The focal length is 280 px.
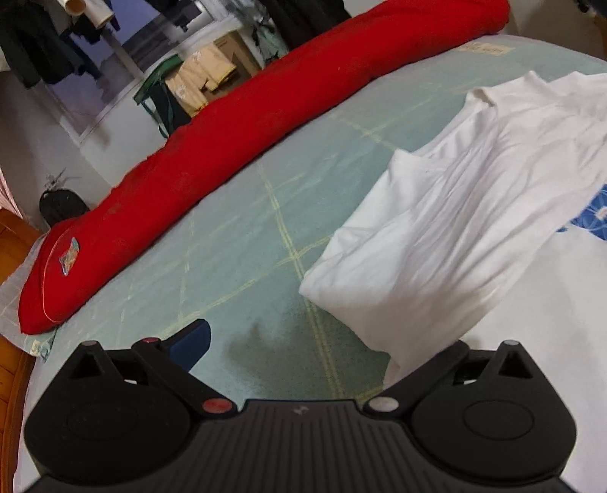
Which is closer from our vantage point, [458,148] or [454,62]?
[458,148]

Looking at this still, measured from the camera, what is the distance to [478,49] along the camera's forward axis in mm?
372

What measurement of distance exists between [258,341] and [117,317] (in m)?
0.33

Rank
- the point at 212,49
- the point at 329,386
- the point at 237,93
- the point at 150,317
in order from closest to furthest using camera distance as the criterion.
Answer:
the point at 329,386 < the point at 150,317 < the point at 237,93 < the point at 212,49

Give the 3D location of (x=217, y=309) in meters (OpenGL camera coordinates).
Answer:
(-0.081, -0.052, -0.264)

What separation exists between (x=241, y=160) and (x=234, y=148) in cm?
2.5

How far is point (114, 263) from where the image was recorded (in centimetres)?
49.8

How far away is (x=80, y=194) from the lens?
150.2 centimetres

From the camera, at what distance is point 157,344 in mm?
90

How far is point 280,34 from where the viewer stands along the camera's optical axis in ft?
4.04

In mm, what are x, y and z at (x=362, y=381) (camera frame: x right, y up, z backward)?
(36, -73, -150)

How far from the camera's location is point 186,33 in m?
1.45

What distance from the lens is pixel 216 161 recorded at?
45.0 cm

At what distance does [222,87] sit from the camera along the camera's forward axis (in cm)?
128.6

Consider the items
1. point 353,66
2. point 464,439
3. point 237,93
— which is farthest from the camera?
point 237,93

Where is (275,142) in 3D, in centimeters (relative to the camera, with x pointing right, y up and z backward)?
(-4.4, 20.2, -47.3)

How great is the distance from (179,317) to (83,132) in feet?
7.61

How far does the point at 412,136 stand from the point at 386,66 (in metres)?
0.28

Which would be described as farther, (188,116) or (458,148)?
(188,116)

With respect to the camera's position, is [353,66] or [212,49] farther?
[212,49]

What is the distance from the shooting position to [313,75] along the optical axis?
0.42m

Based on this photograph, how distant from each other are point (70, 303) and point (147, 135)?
1.71m

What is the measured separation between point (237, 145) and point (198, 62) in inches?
45.88
